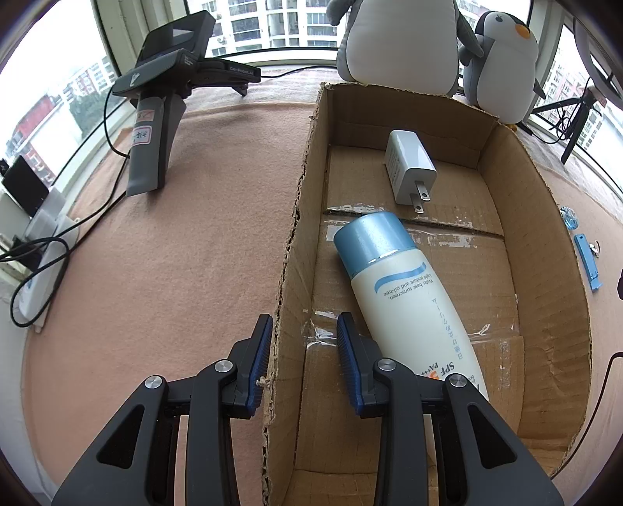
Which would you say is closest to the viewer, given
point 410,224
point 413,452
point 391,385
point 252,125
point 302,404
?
point 413,452

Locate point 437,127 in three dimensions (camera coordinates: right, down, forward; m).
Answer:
(0.105, -0.110, 0.154)

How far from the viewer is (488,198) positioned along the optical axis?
16.0 centimetres

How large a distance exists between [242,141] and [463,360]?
24.6 cm

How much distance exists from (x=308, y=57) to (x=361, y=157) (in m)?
0.280

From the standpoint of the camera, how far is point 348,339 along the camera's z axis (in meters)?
0.096

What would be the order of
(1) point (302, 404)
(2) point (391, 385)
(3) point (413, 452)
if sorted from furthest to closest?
(1) point (302, 404) → (2) point (391, 385) → (3) point (413, 452)

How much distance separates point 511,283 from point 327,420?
159 mm

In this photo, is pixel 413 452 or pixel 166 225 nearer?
pixel 413 452

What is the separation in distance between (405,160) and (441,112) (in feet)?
0.222

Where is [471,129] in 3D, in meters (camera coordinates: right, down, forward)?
(0.137, -0.111, 0.145)

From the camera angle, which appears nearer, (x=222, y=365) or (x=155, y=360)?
(x=222, y=365)

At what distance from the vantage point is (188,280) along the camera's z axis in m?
0.150

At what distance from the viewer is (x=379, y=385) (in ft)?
0.229

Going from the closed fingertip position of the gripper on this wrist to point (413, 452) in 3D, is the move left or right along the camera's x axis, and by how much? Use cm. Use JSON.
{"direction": "right", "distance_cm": 2.6}

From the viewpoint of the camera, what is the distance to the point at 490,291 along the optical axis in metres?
0.130

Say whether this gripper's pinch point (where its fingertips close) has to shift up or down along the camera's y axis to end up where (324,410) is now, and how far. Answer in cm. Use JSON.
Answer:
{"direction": "down", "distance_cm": 4.4}

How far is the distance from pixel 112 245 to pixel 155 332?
0.343 feet

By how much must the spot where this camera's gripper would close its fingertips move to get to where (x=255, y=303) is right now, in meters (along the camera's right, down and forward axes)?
(-0.033, -0.009, 0.012)

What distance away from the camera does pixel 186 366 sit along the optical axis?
12.4cm

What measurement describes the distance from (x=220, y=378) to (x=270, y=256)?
0.098 meters

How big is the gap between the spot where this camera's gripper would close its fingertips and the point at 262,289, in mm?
37

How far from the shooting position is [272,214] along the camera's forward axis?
170 mm

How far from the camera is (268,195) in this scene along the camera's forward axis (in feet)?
0.584

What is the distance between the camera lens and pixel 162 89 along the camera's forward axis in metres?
0.153

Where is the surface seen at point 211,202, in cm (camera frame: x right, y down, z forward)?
(-7.9, -4.8, 17.8)

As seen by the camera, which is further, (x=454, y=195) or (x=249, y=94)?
(x=249, y=94)
